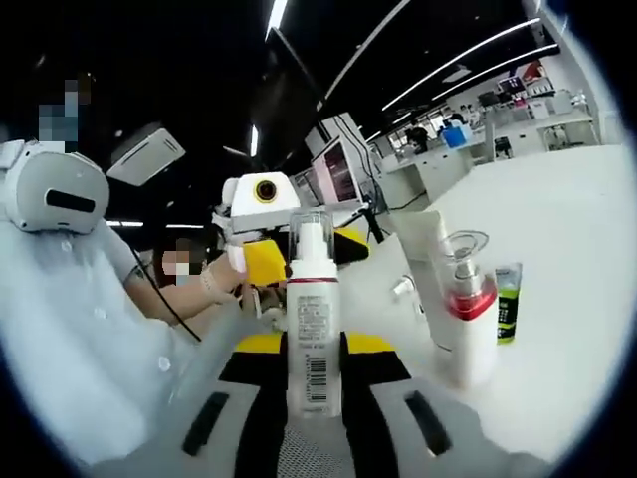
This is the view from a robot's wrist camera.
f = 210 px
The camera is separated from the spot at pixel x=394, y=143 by 458.9 cm.
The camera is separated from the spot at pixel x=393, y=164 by 340.3 cm.
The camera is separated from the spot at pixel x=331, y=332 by 9.9 cm.
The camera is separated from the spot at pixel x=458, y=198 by 62.0 cm.
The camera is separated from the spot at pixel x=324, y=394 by 8.9 cm.
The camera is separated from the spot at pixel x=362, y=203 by 63.8 cm.
